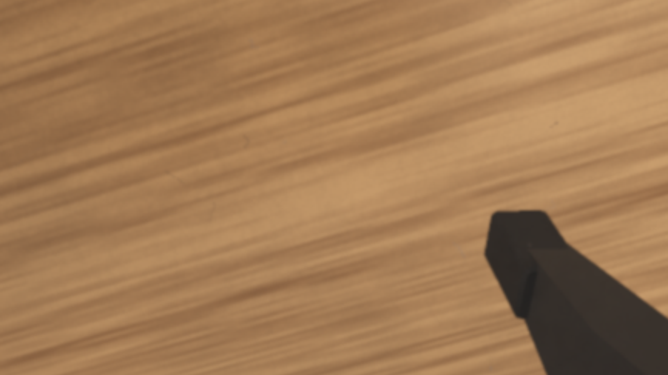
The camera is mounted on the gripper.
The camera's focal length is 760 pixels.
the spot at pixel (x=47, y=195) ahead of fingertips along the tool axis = 2 in
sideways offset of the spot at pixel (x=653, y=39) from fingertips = 3 in to the right
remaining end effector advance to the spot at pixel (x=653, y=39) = 2 in
